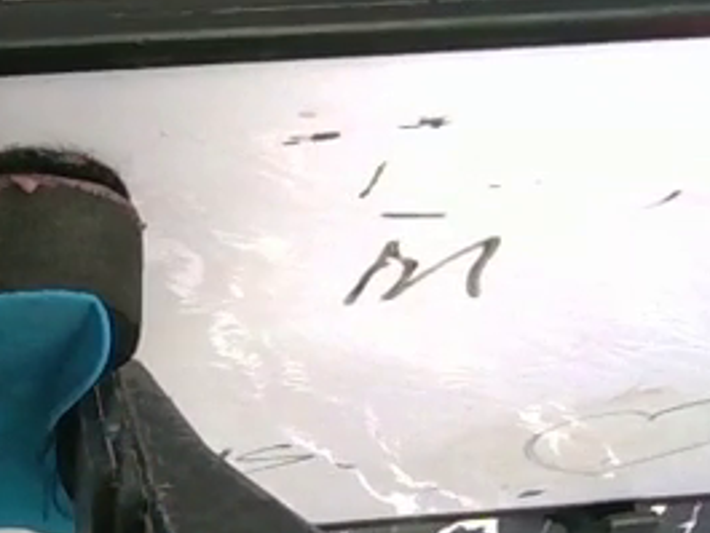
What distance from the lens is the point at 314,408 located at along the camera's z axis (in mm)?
200

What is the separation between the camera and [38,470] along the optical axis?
13.4cm

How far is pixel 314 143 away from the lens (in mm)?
125

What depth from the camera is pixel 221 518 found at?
0.09 meters

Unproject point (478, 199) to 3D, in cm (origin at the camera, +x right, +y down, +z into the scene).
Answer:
(1.4, -0.8, 14.5)

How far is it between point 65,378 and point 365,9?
0.161 ft

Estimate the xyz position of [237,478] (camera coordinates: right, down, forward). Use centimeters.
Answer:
(-1.0, 1.8, 10.1)

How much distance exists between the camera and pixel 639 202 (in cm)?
15.5

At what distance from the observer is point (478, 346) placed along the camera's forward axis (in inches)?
7.45

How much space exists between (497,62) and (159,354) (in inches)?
2.85

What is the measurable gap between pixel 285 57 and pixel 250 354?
0.07 meters

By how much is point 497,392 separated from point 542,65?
0.10m

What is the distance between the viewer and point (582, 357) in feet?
0.66

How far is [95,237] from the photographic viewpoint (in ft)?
0.38

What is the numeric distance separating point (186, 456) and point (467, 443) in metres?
0.13

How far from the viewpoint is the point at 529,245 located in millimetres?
160

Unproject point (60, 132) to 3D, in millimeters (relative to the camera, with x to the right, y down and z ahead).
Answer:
(-29, -13, 113)
